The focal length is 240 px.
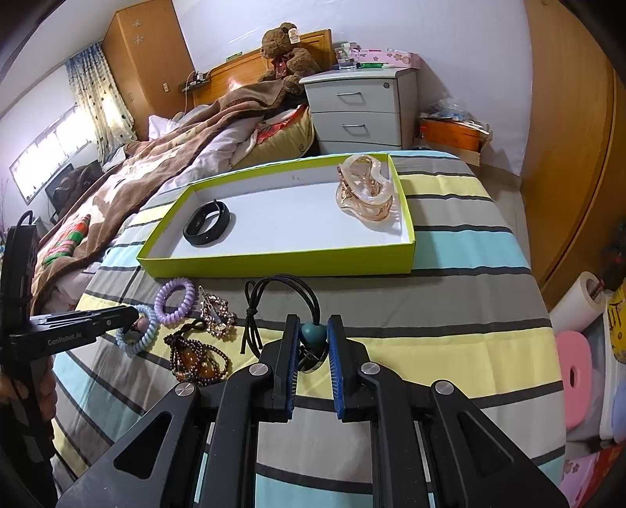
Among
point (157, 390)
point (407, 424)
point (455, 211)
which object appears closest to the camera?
point (407, 424)

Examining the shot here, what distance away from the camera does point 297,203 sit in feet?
0.88

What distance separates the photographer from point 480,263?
0.17 metres

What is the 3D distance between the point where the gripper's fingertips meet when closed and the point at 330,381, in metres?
0.04

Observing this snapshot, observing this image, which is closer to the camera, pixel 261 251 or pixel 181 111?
pixel 261 251

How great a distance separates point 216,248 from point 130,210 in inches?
20.96

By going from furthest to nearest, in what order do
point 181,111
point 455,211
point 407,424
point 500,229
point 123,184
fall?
point 181,111 → point 123,184 → point 455,211 → point 500,229 → point 407,424

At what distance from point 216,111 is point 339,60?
27.78 inches

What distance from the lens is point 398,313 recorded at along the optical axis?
15.8 centimetres

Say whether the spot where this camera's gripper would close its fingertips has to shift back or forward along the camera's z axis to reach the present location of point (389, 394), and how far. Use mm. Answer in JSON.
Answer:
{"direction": "back", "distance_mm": 64}

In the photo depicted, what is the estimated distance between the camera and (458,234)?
19.1 cm

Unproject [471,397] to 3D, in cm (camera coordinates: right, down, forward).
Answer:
(9.8, 8.2, 10.6)

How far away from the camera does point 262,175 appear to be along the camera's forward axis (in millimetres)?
293

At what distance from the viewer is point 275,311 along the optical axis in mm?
181

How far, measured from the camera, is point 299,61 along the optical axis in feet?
2.69

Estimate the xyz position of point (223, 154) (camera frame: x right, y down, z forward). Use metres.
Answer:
(-0.288, -0.354, 0.694)

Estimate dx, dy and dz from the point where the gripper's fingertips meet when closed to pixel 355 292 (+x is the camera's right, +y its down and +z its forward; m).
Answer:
(0.032, -0.014, 0.049)

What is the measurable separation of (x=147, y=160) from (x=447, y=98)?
64.70 inches

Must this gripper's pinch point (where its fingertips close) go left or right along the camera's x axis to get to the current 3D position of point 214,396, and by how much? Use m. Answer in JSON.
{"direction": "left", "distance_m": 0.034}

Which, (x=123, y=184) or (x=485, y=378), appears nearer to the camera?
(x=485, y=378)

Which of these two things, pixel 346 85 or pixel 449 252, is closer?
pixel 449 252

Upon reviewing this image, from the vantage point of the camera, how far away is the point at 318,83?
30.11 inches

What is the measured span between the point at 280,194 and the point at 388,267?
17.6cm

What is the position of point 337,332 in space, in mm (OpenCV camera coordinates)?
(11, 31, 102)

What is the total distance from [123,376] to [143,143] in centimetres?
206.7

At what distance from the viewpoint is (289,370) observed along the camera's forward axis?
0.08m

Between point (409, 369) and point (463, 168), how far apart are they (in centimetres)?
27.5
